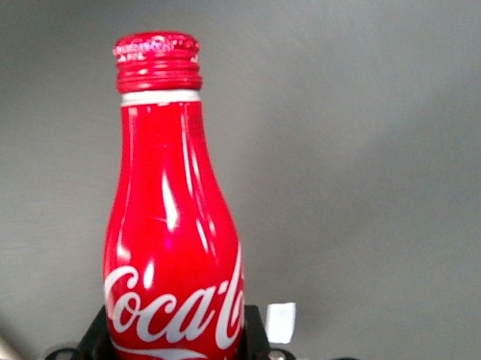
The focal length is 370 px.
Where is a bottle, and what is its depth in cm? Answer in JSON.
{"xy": [171, 263], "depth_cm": 10.9}
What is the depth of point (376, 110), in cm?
24.1
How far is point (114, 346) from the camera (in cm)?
12.4
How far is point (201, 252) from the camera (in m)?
0.110
